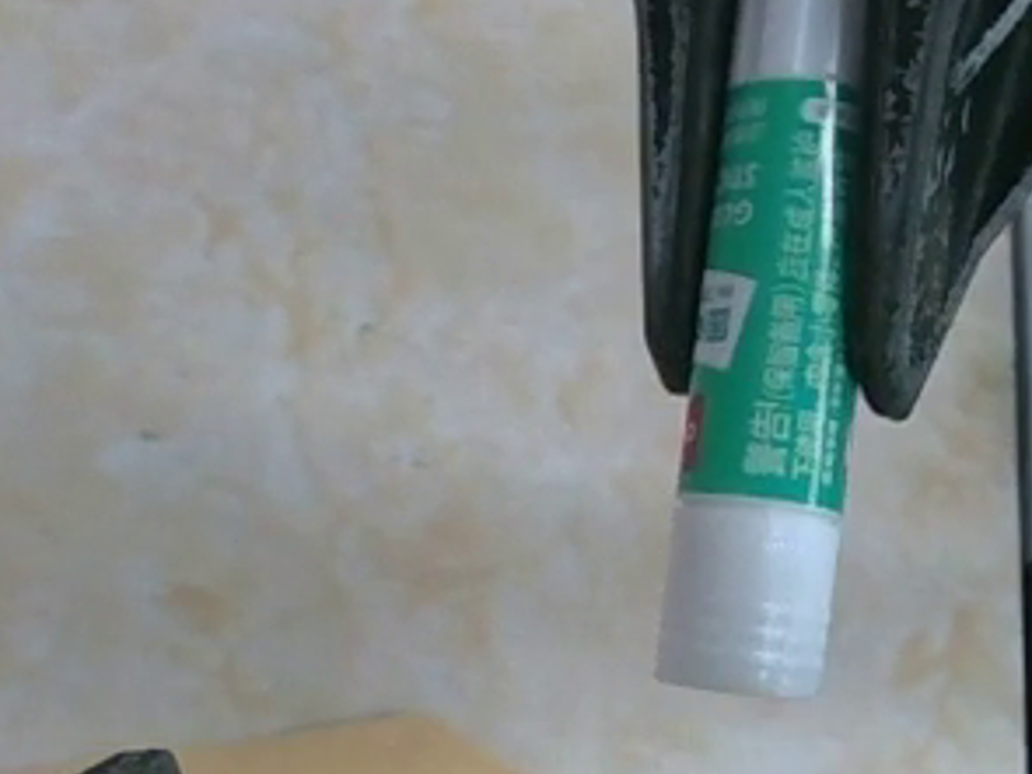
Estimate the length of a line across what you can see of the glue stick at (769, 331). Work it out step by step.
True size ≈ 1.7 cm
Edge pixels: (696, 323), (842, 340)
Apparent size = sqrt((842 - 696)^2 + (340 - 323)^2) = 147 px
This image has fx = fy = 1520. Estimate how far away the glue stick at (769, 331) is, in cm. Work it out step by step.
Distance from the camera = focal length * true size / apparent size = 1520 * 1.7 / 147 = 17.6 cm
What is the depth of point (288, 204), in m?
0.511
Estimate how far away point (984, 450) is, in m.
0.572
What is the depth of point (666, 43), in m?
0.175
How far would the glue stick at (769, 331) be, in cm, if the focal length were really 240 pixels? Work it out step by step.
Distance from the camera = focal length * true size / apparent size = 240 * 1.7 / 147 = 2.8 cm
